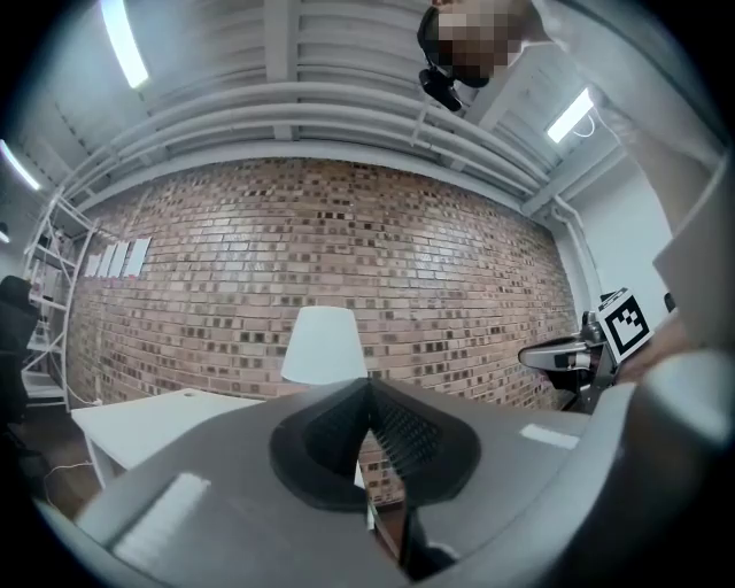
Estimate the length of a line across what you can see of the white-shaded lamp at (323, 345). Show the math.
True span ≈ 16.5 cm
Edges: (288, 345), (360, 345)
Span in pixels = 360 - 288 = 72 px
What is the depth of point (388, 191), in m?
1.169
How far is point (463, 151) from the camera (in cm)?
123.7
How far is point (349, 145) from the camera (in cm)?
127.2
